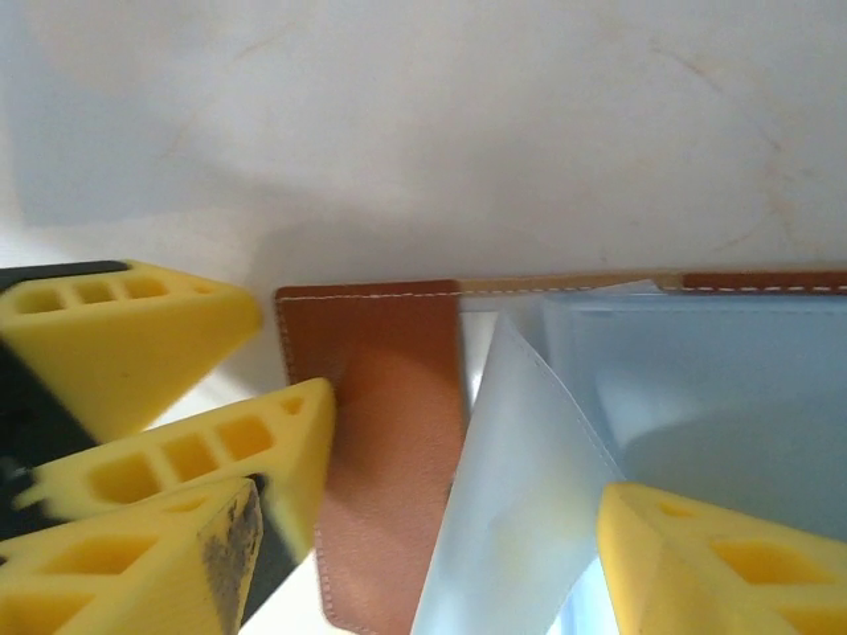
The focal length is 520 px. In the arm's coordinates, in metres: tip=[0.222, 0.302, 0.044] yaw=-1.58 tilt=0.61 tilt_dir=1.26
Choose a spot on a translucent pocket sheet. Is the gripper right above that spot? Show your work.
Translucent pocket sheet: at (515, 491)
Spot straight below the gripper: (487, 448)
Offset right in the picture ≈ 0.007 m
Offset up in the picture ≈ -0.007 m
Picture right, in the arm's axes = (cos(yaw), sin(yaw)) = (cos(-1.58), sin(-1.58)) = (-0.009, -1.000)
Picture up, in the arm's axes = (-sin(yaw), cos(yaw)) = (1.000, -0.009)
Move = offset right × picture right + offset up × picture up = 0.007 × (-0.009, -1.000) + (-0.007) × (1.000, -0.009) = (-0.007, -0.007) m
New position = tip + move = (0.222, 0.302) + (-0.007, -0.007) = (0.215, 0.295) m
Distance to move = √((-0.007)² + (-0.007)²) = 0.010 m
Lined up (within 0.02 m)? 0.010 < 0.02, so yes
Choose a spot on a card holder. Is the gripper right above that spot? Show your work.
Card holder: at (391, 435)
Spot straight below the gripper: (487, 448)
Offset right in the picture ≈ -0.029 m
Offset up in the picture ≈ -0.008 m (measured parallel to the ground, though from here the point appears above the landing spot)
Picture right, in the arm's axes = (cos(yaw), sin(yaw)) = (cos(-1.58), sin(-1.58)) = (-0.009, -1.000)
Picture up, in the arm's axes = (-sin(yaw), cos(yaw)) = (1.000, -0.009)
Move = offset right × picture right + offset up × picture up = -0.029 × (-0.009, -1.000) + (-0.008) × (1.000, -0.009) = (-0.008, 0.029) m
New position = tip + move = (0.222, 0.302) + (-0.008, 0.029) = (0.214, 0.331) m
Distance to move = √((-0.008)² + 0.029²) = 0.030 m
Lined up (within 0.02 m)? 0.030 ≥ 0.02, so no
